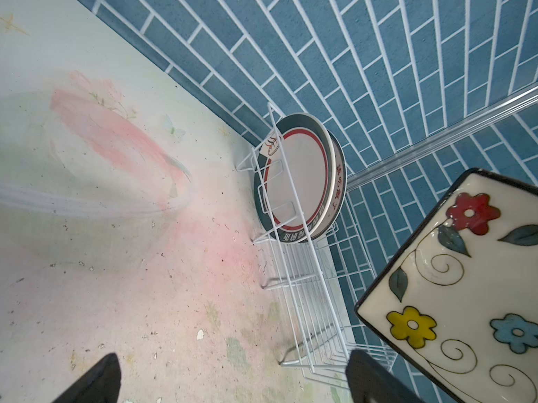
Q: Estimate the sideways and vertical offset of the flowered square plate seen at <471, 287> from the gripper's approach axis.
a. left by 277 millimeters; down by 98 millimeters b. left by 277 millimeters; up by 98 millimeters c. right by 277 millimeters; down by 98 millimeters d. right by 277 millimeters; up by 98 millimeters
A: c
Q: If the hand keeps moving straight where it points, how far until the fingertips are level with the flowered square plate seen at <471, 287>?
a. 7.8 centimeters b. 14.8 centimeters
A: b
